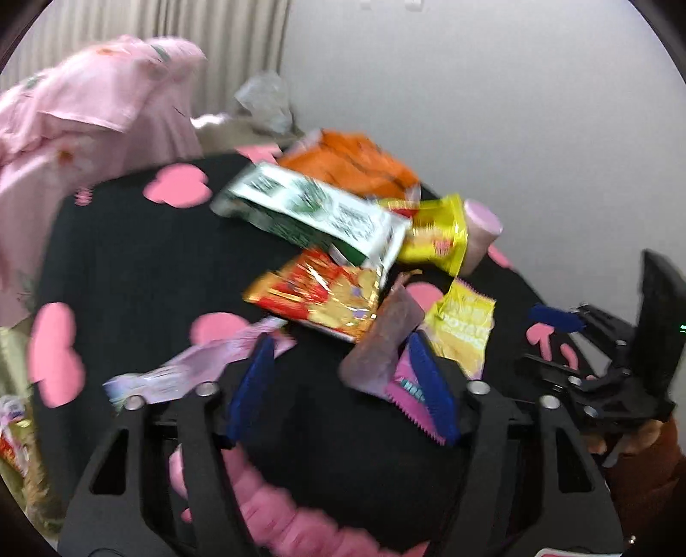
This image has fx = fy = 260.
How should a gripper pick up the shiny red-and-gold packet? Pinch it gently by an edge.
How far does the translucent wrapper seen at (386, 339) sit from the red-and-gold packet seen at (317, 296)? They're about 54mm apart.
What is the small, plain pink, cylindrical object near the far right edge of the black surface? It looks like a small pink cup.
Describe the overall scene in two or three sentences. Several colourful wrappers and packets lie scattered on a black surface decorated with pink shapes. Dark gripper fingers with blue pads reach in from the bottom, and another dark gripper-like device is at the right. A pale wall, a curtain and pink floral fabric are in the background.
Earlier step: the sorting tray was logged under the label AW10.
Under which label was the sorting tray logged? AW10
